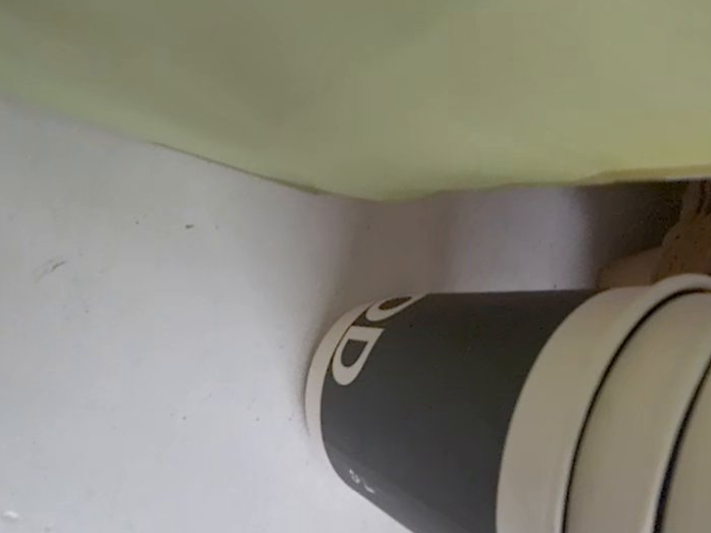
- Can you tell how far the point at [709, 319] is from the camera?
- 133 mm.
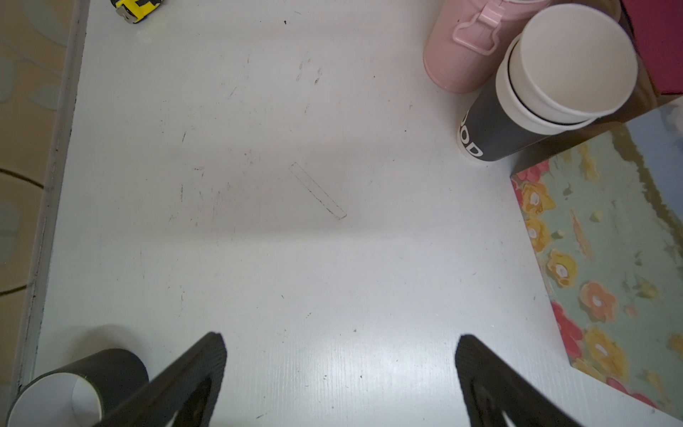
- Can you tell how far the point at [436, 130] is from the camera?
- 304 mm.
